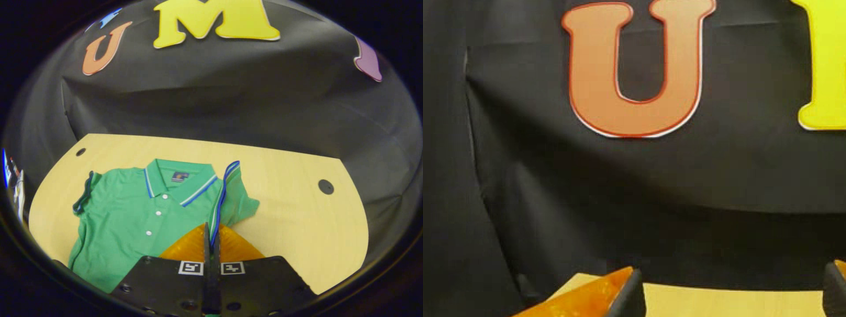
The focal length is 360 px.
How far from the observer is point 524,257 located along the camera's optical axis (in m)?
0.721

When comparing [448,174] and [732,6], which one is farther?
[448,174]

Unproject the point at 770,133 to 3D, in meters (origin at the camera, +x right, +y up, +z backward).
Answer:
(0.192, 0.039, -0.470)

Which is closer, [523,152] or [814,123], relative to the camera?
[814,123]

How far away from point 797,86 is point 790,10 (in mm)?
123

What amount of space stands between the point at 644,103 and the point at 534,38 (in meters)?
0.239

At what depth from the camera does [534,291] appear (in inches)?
28.93

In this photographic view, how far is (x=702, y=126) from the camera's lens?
1.668ft

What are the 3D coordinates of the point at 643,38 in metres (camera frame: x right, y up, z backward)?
(0.006, 0.201, -0.501)

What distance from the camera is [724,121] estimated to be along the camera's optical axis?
19.39 inches

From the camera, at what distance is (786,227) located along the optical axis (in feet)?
1.651

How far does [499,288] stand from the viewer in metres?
0.674

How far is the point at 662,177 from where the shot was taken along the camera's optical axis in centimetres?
55.9

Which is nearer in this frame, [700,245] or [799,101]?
[799,101]

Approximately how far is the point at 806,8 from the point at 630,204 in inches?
17.60

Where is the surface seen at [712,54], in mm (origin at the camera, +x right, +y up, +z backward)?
(106, 167, -468)

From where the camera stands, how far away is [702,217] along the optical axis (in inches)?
21.91

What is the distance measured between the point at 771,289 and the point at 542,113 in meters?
0.528

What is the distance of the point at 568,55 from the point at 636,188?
0.270 m

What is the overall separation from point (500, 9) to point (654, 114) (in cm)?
36.4

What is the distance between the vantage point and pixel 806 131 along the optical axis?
17.45 inches
